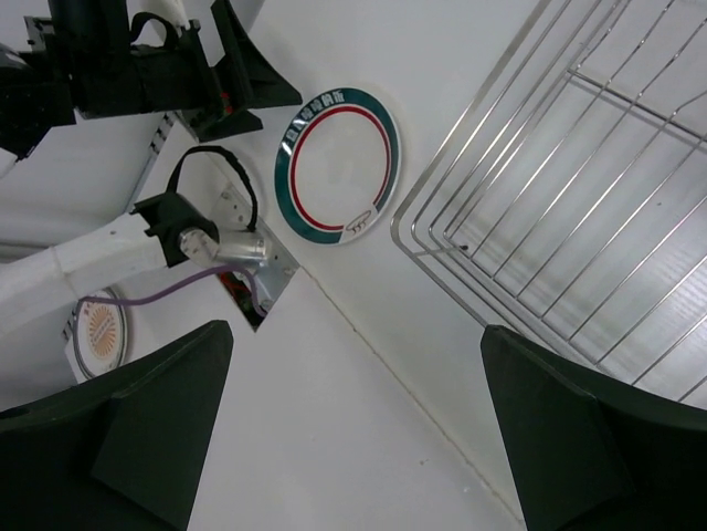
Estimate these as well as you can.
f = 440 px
Say whether the spot at (574,304) is located less than 60 centimeters from the camera that shot this. Write 1 for yes and 0 for no.
1
how far away is the spot at (376,162) from the dish rack at (574,199)
About 23.0 centimeters
Does the dish rack at (574,199) fall at a range of less than 20 centimeters from the camera? Write 1 for yes and 0 for no.
0
